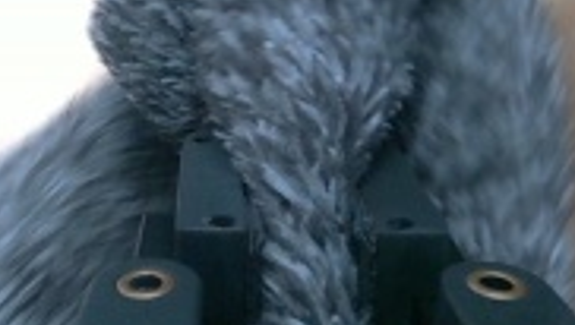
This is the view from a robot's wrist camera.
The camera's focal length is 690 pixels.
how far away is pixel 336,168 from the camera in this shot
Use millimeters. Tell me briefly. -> That's 94 millimetres.
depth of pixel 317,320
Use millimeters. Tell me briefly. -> I'd estimate 83 millimetres.
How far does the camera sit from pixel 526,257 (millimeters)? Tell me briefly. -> That's 107 millimetres.
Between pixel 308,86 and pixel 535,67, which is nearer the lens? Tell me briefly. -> It looks like pixel 308,86 is nearer.
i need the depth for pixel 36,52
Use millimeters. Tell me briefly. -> 334 millimetres from the camera.
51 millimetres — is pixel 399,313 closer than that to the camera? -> nope
